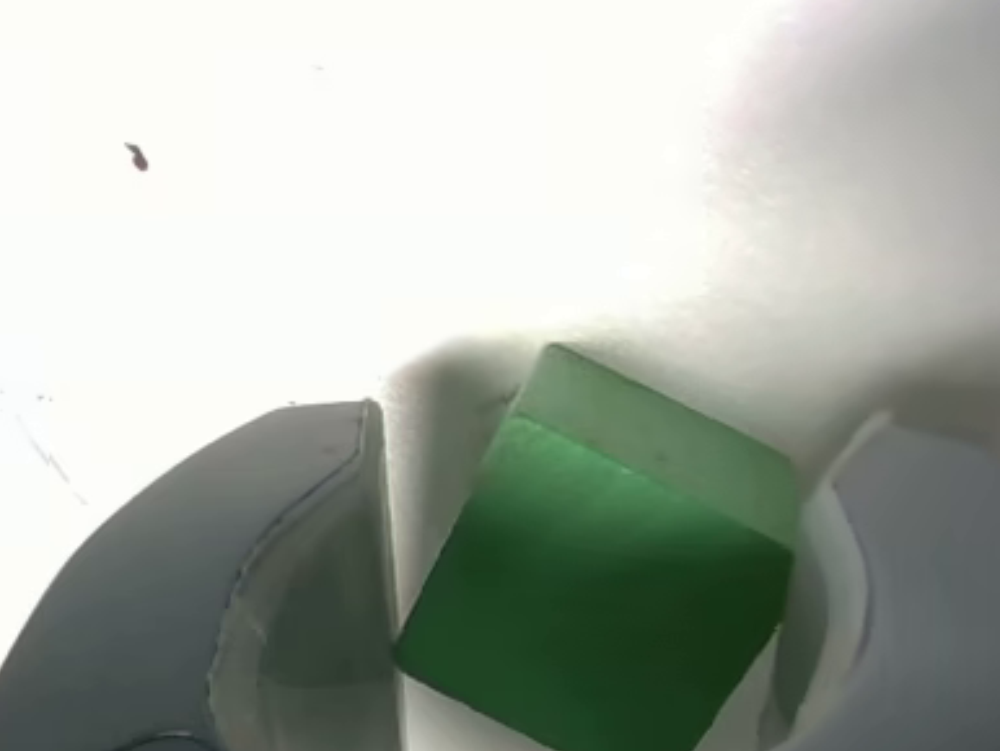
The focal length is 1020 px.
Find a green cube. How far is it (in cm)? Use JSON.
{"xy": [599, 571], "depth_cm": 11.8}
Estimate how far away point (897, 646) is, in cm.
7.4
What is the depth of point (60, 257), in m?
0.17
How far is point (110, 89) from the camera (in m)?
0.16
